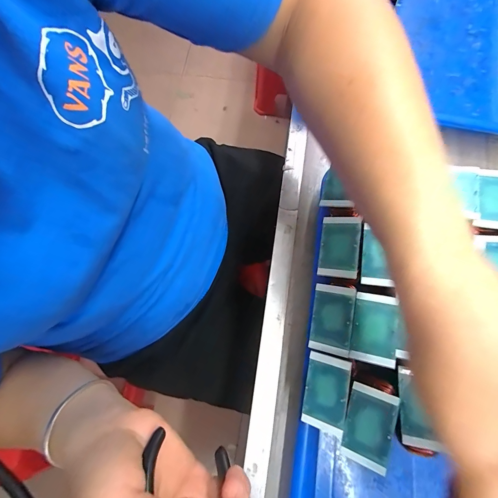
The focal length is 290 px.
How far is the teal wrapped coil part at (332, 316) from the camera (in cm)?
22.6
